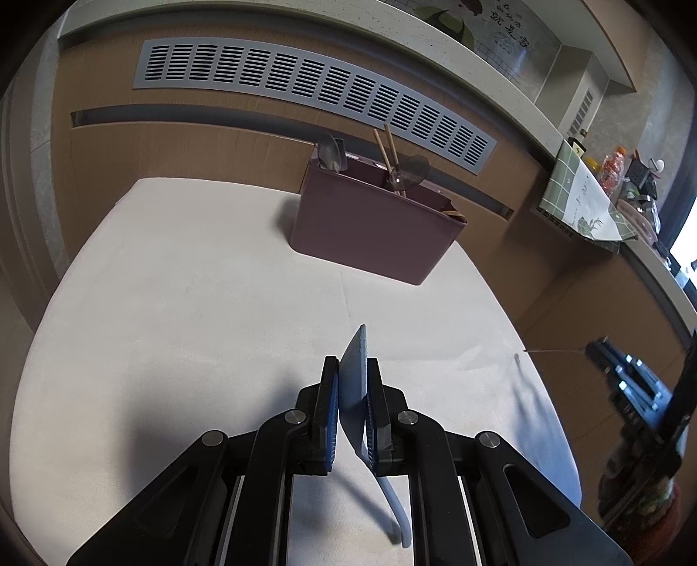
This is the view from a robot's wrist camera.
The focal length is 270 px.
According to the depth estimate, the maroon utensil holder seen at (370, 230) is 282 millimeters from the camera.
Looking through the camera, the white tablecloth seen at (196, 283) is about 217 millimeters away.
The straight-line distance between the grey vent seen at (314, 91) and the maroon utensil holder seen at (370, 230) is 219 millimeters.
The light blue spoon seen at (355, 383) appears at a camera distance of 100 millimeters.
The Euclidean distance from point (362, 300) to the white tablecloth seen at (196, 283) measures 169 millimeters.
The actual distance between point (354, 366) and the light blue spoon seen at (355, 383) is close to 7 millimeters.
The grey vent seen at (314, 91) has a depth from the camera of 285 millimeters.
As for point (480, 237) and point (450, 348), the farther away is point (480, 237).
